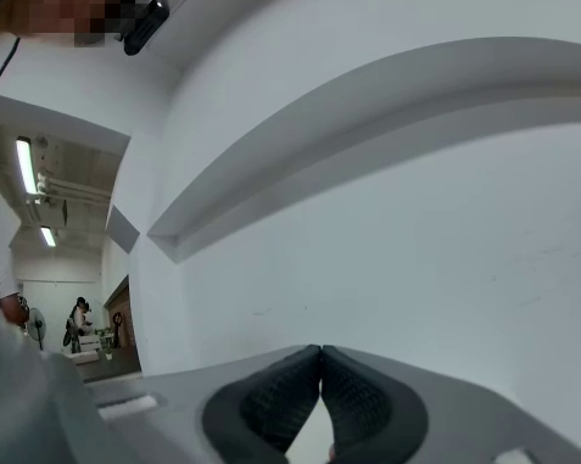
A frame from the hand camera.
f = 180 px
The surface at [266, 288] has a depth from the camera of 53.8 cm.
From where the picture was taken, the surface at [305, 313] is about 44.8 cm away.
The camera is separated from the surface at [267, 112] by 41.7 cm.
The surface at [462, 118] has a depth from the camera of 30.1 cm.
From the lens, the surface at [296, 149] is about 53.5 cm away.
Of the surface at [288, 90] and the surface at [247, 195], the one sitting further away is the surface at [247, 195].
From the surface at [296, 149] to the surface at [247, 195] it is 23.8 cm.
